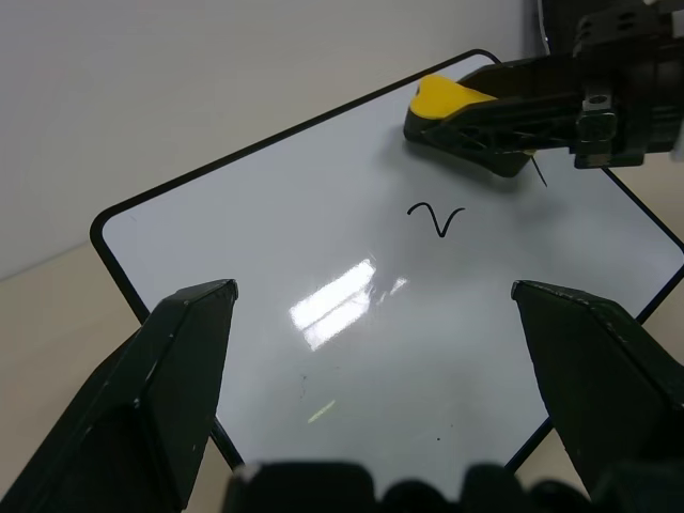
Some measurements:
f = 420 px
**Question:** between pixel (368,441) and pixel (308,470) which is further from camera
**Answer:** Pixel (368,441), by depth.

**Question:** Depth ordering question: pixel (319,434) in front of the eraser at pixel (444,98) relative to the camera? (Y/N)
**Answer:** Y.

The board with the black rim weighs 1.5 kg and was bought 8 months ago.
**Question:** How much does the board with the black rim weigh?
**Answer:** 1.5 kg

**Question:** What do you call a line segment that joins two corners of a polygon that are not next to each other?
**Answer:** It is called a diagonal.

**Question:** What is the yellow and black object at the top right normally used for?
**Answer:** Wiping marks off a whiteboard

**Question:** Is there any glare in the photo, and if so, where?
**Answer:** Yes, a bright reflection shows near the middle of the white board.

**Question:** How far from the camera would you say pixel (444,339) is?
**Answer:** 194 millimetres.

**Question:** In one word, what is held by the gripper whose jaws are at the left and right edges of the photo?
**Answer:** Nothing

**Question:** Need to know if the small black drawing at pixel (441,233) is further from the camera than pixel (19,408). (Y/N)
**Answer:** N.

